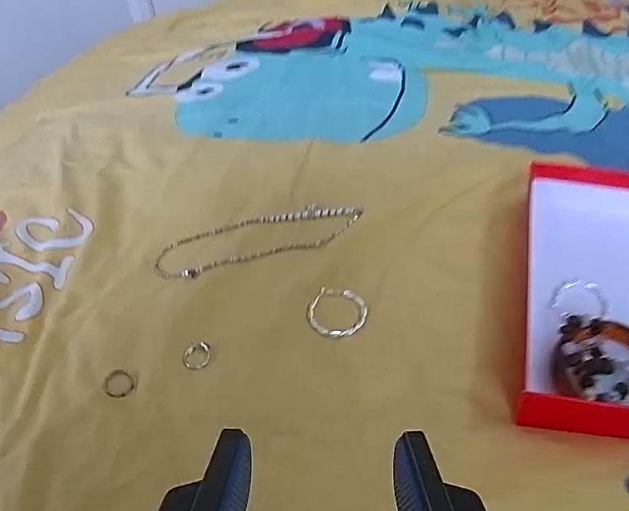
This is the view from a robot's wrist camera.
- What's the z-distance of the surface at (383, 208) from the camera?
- The depth is 0.413m.
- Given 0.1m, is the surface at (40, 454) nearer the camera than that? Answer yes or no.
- No.
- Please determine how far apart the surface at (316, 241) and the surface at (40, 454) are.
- My estimate is 0.255m.
